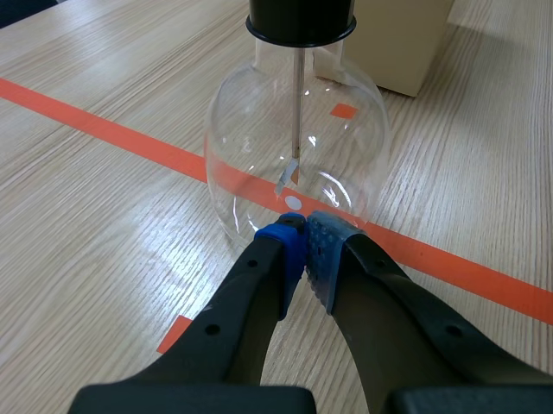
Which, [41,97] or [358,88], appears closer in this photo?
[358,88]

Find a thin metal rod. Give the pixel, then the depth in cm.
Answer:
[297,103], 12.5 cm

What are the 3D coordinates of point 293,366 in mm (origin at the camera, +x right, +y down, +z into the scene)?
(7, 72, 158)

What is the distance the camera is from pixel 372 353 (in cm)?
9.7

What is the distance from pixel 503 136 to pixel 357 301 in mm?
236

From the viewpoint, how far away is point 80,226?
206 millimetres

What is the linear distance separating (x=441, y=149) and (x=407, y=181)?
0.048 m

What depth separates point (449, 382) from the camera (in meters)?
0.066

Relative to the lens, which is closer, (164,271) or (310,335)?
(310,335)

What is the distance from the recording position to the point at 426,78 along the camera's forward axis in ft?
1.024

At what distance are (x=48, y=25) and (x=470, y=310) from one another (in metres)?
0.482

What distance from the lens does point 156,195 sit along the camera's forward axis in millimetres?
221

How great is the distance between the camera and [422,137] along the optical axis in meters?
0.262

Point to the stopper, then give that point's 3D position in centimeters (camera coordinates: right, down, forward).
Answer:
[301, 17], at (0.7, -6.2, 10.6)

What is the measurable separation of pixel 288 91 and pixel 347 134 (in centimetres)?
4.0

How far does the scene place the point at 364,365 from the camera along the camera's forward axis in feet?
0.342

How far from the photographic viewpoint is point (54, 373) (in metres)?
0.155

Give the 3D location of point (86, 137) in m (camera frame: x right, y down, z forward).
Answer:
(-0.146, -0.058, 0.255)

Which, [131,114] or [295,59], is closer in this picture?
[295,59]
